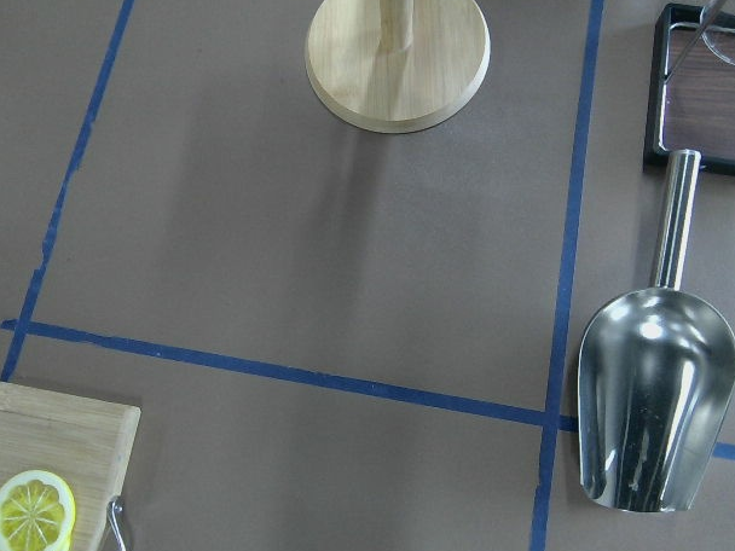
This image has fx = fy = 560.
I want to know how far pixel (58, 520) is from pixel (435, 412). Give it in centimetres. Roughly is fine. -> approx 27 cm
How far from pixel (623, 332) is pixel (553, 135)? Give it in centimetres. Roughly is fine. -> It's about 16 cm.
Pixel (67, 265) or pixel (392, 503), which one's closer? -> The closer one is pixel (392, 503).
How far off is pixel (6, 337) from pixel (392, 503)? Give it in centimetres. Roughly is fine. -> My estimate is 32 cm.
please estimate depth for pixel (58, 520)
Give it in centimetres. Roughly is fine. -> It's roughly 37 cm from the lens.
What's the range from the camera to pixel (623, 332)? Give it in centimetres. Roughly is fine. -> 37 cm.
